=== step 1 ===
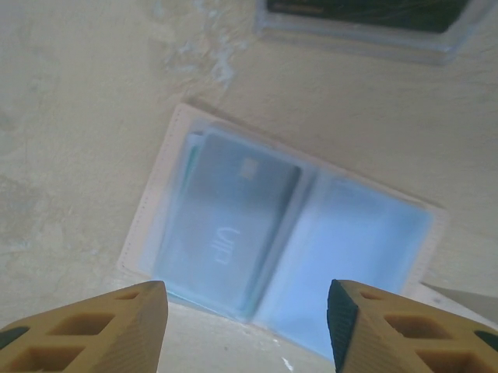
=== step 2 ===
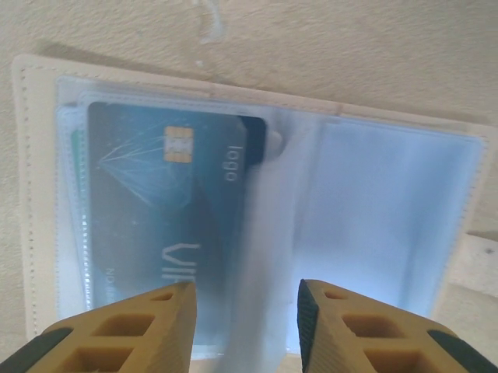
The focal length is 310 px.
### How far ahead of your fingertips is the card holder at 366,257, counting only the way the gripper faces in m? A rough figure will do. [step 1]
0.06

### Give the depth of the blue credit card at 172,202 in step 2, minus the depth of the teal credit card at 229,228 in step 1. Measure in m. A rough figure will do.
-0.07

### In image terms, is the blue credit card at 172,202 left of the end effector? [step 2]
yep

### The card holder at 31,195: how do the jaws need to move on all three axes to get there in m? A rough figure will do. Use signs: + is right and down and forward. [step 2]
[-0.08, -0.02, +0.03]

